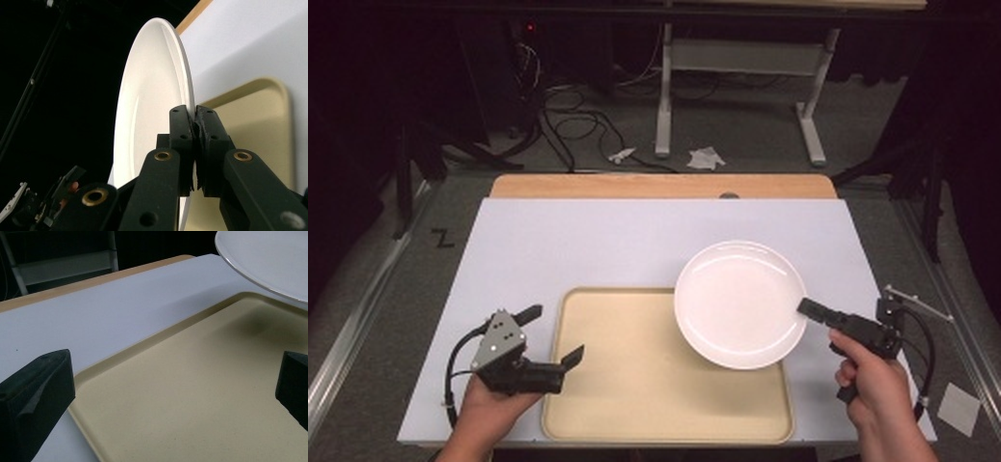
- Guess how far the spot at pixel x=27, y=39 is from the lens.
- 1.31 metres
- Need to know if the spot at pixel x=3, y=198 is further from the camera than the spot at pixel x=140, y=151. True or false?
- true
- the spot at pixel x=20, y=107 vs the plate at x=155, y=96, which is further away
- the spot at pixel x=20, y=107
